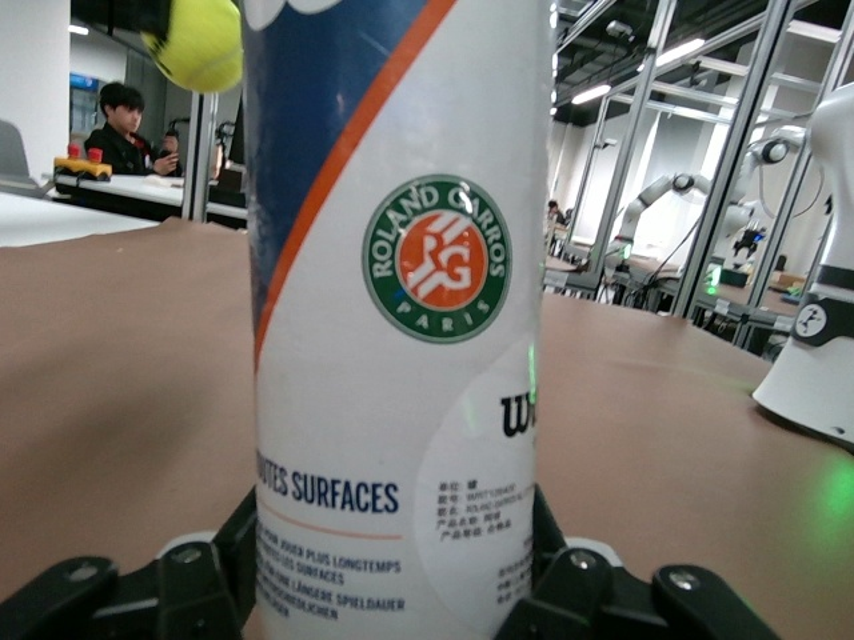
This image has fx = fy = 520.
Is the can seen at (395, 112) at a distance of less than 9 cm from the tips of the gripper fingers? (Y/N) N
